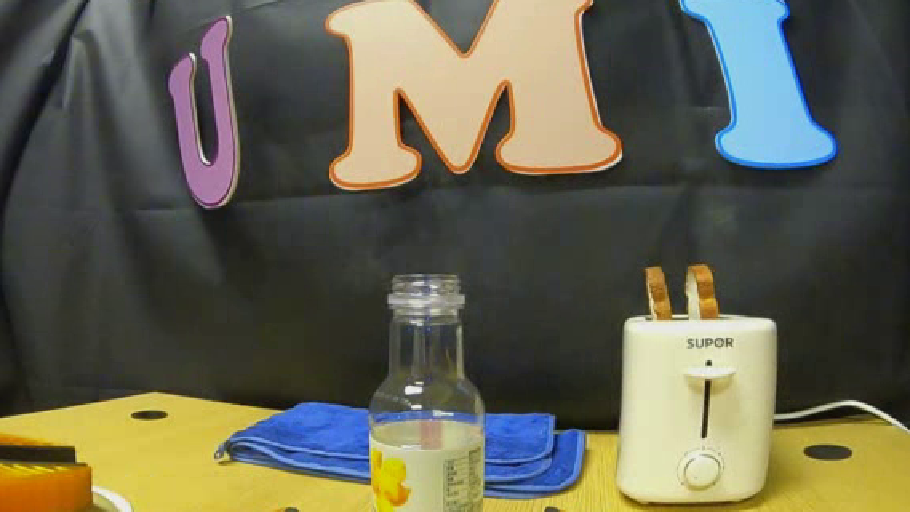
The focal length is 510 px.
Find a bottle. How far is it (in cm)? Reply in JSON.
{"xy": [427, 418], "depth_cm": 24.3}
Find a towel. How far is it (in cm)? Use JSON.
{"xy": [307, 439], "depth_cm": 52.4}
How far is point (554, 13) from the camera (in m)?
0.556
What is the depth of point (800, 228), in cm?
48.5
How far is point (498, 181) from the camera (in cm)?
60.0
